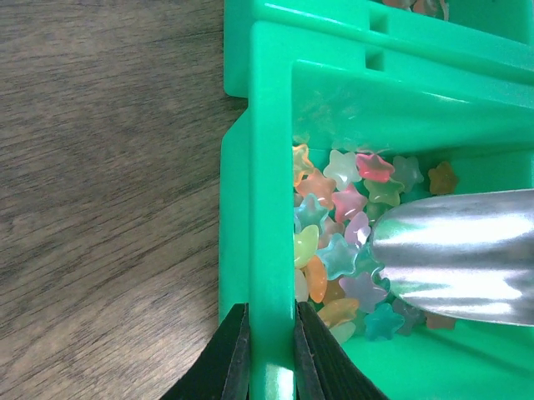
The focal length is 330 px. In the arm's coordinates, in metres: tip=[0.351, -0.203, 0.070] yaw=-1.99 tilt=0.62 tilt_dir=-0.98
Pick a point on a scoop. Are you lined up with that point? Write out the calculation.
Scoop: at (456, 253)
Spot straight below the gripper: (272, 321)
Error right in the image ≈ 0.096 m
Error up in the image ≈ 0.015 m
Image right, in the arm's axes = (cos(yaw), sin(yaw)) = (cos(-1.99), sin(-1.99)) = (-0.407, -0.913)
Image up, in the arm's axes = (-sin(yaw), cos(yaw)) = (0.913, -0.407)
Move = error right * image right + error up * image up = 0.096 * (-0.407, -0.913) + 0.015 * (0.913, -0.407) = (-0.025, -0.094) m
New position = tip + move = (0.351, -0.203) + (-0.025, -0.094) = (0.326, -0.297) m
Length of the move = sqrt((-0.025)^2 + (-0.094)^2) = 0.097 m
Lined up (within 0.02 m)? 0.097 >= 0.02, so no
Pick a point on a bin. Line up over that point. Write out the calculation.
Bin: at (325, 91)
Spot straight below the gripper: (272, 321)
Error right in the image ≈ 0.016 m
Error up in the image ≈ 0.069 m
Image right, in the arm's axes = (cos(yaw), sin(yaw)) = (cos(-1.99), sin(-1.99)) = (-0.407, -0.913)
Image up, in the arm's axes = (-sin(yaw), cos(yaw)) = (0.913, -0.407)
Move = error right * image right + error up * image up = 0.016 * (-0.407, -0.913) + 0.069 * (0.913, -0.407) = (0.056, -0.043) m
New position = tip + move = (0.351, -0.203) + (0.056, -0.043) = (0.407, -0.246) m
Length of the move = sqrt(0.056^2 + (-0.043)^2) = 0.071 m
Lined up to begin with (within 0.02 m)? 0.071 >= 0.02, so no
